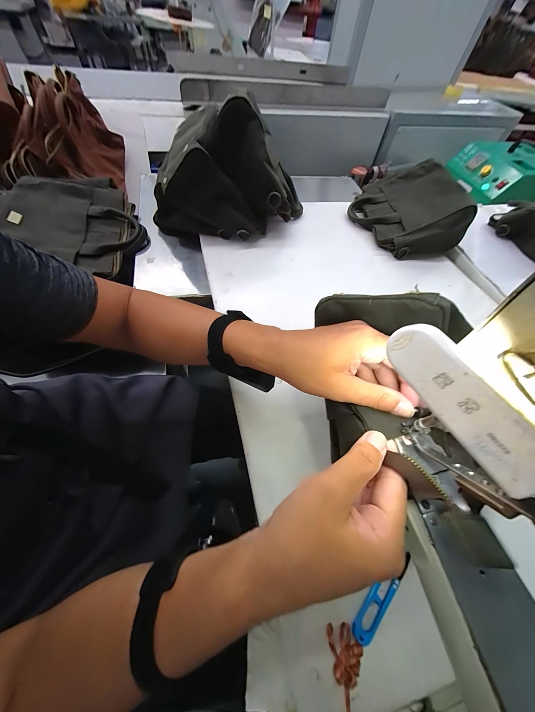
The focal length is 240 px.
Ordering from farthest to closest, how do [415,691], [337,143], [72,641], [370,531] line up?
[337,143] → [415,691] → [72,641] → [370,531]

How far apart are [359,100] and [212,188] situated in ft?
3.303

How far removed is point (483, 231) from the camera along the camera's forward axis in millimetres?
691

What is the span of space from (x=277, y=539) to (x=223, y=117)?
0.603 metres

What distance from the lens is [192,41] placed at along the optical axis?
3.992 ft

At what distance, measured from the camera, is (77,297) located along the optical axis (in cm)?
24.8

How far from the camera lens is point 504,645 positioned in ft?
0.478

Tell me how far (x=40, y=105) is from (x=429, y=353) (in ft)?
3.146

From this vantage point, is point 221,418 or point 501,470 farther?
point 221,418

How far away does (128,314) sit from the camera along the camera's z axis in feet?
1.000

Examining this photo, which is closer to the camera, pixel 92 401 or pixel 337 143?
pixel 92 401

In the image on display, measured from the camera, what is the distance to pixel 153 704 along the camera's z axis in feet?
1.694

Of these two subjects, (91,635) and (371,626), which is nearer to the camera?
(91,635)

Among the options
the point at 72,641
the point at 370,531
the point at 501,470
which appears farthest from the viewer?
the point at 72,641

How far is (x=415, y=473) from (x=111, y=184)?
769 millimetres

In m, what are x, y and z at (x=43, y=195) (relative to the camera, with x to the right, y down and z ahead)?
(-0.472, -0.340, 0.502)

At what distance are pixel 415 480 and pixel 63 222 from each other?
2.388 ft

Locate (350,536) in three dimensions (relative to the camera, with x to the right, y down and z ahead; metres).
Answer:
(0.050, 0.111, 0.145)

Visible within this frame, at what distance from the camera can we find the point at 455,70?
149.8 centimetres

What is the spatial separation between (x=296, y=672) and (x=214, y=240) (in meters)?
0.657

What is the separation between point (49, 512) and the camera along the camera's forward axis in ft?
1.101

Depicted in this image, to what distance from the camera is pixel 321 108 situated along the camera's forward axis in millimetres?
896

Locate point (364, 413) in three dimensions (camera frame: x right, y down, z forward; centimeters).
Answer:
(8.6, 5.1, 21.2)
